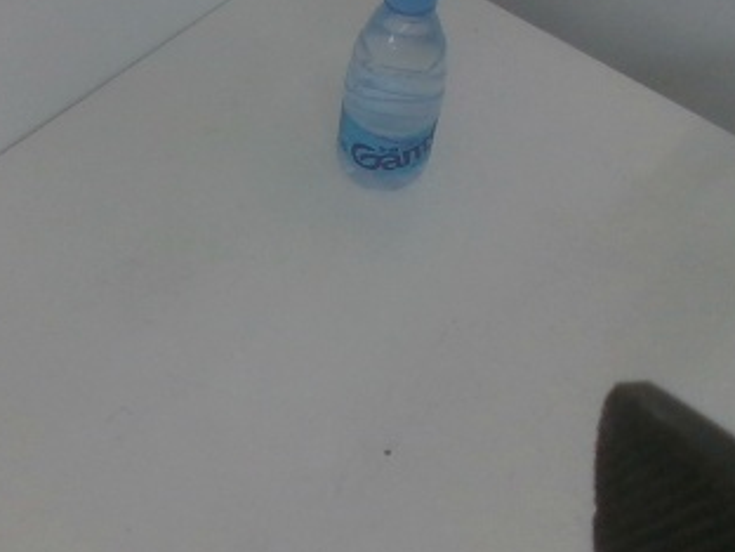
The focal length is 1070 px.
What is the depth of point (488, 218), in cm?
72.2
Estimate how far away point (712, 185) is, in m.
0.73
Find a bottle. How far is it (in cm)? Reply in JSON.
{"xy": [394, 81], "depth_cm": 64.2}
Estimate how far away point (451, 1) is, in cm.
86.6
